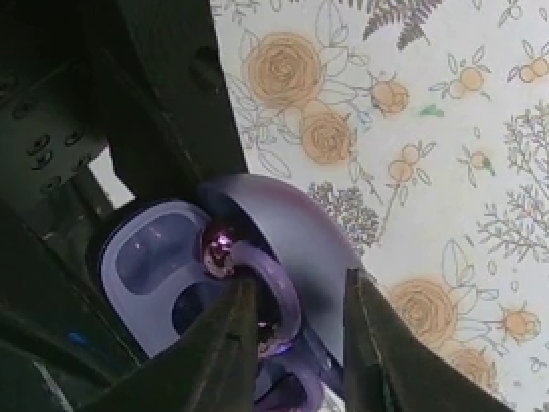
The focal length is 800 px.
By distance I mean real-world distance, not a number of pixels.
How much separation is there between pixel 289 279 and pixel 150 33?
0.175ft

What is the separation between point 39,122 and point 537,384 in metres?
0.33

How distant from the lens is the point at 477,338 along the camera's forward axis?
1.384 ft

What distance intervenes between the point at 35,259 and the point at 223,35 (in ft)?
0.93

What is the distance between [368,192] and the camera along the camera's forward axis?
16.48 inches

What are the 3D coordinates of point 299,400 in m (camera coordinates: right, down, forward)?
(0.005, 0.041, 0.168)

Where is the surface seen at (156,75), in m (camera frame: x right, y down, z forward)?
(-0.023, -0.025, 0.154)

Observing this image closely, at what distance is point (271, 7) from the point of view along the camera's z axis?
414mm

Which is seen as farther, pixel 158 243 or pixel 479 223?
pixel 479 223

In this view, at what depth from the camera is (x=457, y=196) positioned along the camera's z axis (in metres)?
0.42

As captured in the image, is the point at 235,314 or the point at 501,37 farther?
the point at 501,37

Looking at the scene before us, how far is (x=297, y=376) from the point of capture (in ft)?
0.55

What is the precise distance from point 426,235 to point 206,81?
27.6cm

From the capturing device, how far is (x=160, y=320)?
0.538 ft

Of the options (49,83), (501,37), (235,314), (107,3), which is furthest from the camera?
(501,37)

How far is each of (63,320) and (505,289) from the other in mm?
311

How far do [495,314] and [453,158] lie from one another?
0.283 ft

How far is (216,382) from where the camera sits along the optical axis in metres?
0.10

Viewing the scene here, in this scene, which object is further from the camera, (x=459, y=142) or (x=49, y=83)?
(x=459, y=142)

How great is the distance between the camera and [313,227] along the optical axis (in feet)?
0.50

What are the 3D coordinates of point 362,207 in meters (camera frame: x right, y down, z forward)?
(0.047, 0.000, 0.419)

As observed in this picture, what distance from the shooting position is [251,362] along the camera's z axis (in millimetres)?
124

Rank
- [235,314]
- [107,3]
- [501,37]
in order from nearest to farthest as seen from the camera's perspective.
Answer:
[235,314] → [107,3] → [501,37]
